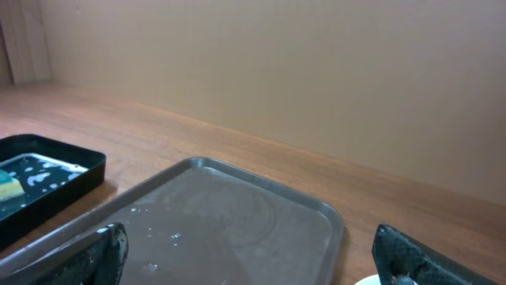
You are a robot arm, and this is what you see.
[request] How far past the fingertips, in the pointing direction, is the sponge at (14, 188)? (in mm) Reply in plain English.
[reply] For the fingertips to be even with the sponge at (14, 188), the arm must advance 212 mm.
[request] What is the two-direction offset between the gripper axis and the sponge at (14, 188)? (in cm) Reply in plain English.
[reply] To line the gripper up with the sponge at (14, 188) in its own frame, it should move 32 cm to the left and 13 cm down.
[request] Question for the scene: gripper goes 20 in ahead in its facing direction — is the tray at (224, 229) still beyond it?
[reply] no
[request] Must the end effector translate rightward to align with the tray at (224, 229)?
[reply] no
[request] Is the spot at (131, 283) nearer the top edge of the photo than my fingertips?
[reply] No.
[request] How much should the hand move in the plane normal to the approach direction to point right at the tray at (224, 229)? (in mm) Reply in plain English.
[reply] The sideways and vertical offset from the gripper's axis to the tray at (224, 229) is 38 mm to the left and 184 mm down.
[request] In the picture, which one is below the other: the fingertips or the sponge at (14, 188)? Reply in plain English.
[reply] In the picture, the fingertips are below the sponge at (14, 188).
